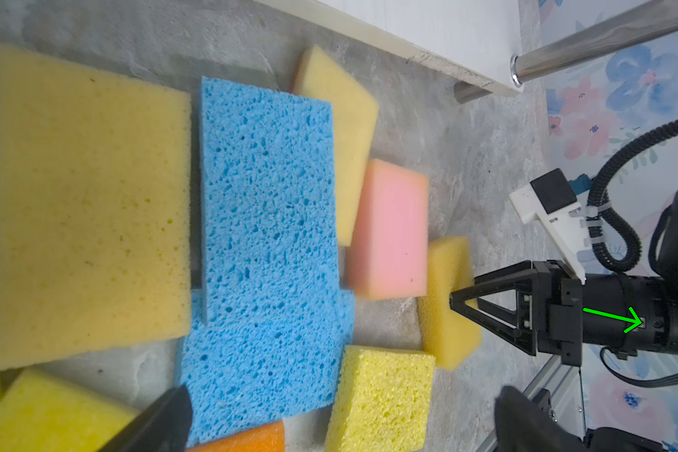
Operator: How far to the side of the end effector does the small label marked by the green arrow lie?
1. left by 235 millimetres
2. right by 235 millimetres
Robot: 2.
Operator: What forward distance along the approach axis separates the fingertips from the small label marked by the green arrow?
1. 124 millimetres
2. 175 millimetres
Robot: 1.
